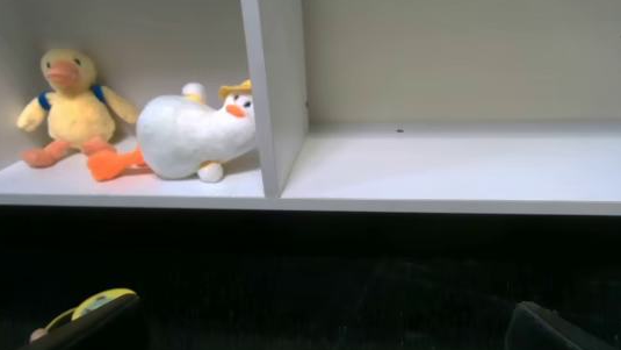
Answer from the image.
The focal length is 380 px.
Query: The surface at [560, 108] and the surface at [203, 164]: which one is nearer to the camera? Tell me briefly.
Result: The surface at [203, 164], it seems.
Query: Determine whether the surface at [57, 197] is located at a distance greater than 200 millimeters from the camera.
Result: Yes.
Query: How far does the camera sit from the surface at [590, 179]? Answer in a sentence.
Result: That's 319 millimeters.
